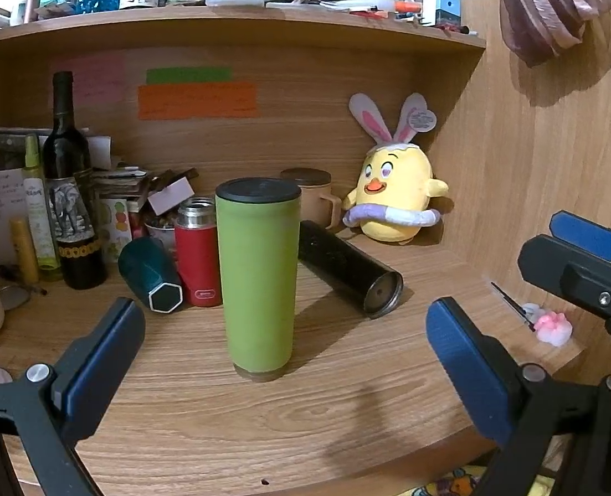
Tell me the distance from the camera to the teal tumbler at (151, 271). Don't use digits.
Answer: Three hundred seventy-three millimetres.
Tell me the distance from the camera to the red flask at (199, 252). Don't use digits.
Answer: Three hundred seventy-seven millimetres.
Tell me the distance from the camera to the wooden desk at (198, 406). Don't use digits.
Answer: Two hundred seventy-one millimetres.
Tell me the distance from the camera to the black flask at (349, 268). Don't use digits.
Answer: Four hundred thirty-six millimetres.
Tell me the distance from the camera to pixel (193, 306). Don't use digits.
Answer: Four hundred ten millimetres.
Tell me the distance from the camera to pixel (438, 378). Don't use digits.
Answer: Three hundred ten millimetres.
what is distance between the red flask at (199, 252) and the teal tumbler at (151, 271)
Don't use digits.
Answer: Sixty-five millimetres.
